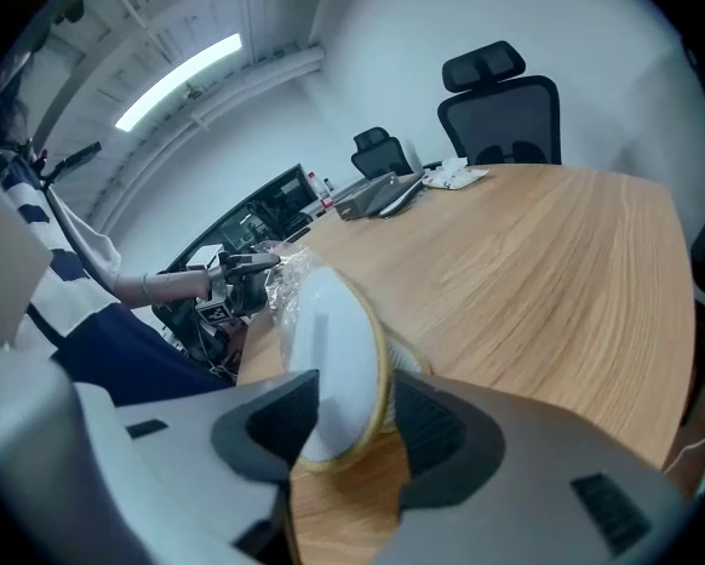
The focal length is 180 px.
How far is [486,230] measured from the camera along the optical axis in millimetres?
226

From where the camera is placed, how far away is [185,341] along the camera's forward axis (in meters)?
1.11

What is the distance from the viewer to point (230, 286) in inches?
12.02

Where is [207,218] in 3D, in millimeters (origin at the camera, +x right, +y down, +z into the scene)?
(-2255, -998, 2344)

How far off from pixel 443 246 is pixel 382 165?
169.0 centimetres

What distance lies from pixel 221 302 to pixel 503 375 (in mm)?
379

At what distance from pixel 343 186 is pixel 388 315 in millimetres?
3037

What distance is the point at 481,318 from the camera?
14.1cm

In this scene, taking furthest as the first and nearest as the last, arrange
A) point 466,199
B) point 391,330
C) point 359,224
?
point 359,224
point 466,199
point 391,330

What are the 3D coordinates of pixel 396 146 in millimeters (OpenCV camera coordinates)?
(426, -1320, 1514)

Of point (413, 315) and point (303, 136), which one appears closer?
point (413, 315)

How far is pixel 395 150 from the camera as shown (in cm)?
152.9

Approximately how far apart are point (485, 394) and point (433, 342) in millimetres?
95

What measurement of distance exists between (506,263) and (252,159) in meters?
3.21

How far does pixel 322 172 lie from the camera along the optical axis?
8.628 ft

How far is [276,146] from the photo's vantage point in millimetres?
2265

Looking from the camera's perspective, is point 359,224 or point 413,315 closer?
point 413,315

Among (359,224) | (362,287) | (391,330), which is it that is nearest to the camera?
(391,330)

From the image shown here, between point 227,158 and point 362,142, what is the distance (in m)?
2.11

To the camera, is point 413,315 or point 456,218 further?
point 456,218

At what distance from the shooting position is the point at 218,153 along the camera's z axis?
201.4 cm

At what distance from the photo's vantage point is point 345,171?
2.70 m

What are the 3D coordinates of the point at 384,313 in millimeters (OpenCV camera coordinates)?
(37, 36, 207)
